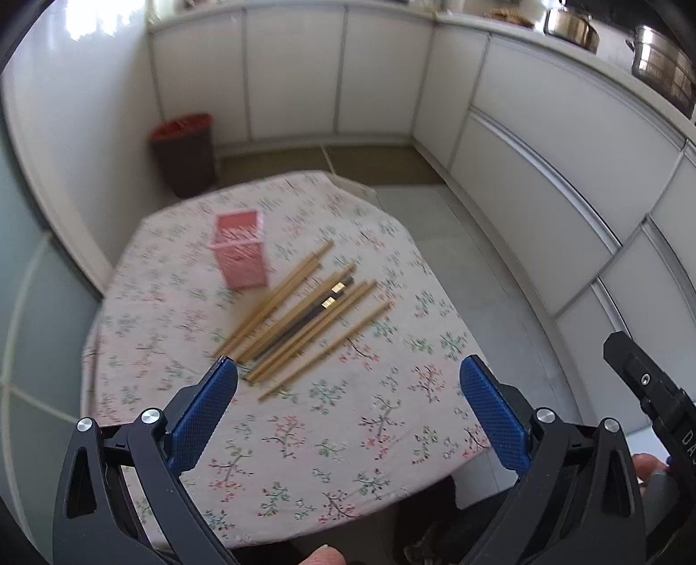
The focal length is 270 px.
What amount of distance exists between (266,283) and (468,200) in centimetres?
91.8

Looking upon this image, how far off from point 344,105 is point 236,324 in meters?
1.128

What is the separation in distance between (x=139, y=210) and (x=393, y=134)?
122.0 centimetres

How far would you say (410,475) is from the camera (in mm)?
275

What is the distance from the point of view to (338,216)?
1.783 ft

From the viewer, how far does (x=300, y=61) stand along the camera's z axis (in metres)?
0.845

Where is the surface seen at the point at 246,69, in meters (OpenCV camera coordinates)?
(-0.418, -0.869, 0.812)

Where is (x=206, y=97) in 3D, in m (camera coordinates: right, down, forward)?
(-0.602, -0.787, 0.854)

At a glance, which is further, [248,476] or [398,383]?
[398,383]

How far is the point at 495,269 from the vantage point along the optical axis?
0.862 metres

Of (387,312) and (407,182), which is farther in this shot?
(407,182)

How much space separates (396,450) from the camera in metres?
0.295

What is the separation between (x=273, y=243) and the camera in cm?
48.4

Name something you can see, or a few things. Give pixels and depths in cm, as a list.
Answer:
- pink perforated holder [241, 250]: 35.6 cm
- floral tablecloth [332, 436]: 30.1 cm

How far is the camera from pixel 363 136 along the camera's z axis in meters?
1.246

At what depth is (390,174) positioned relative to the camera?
45.14 inches

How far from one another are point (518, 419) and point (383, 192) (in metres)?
1.068

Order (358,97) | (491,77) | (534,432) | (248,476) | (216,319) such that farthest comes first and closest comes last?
(358,97) > (491,77) > (216,319) > (248,476) > (534,432)
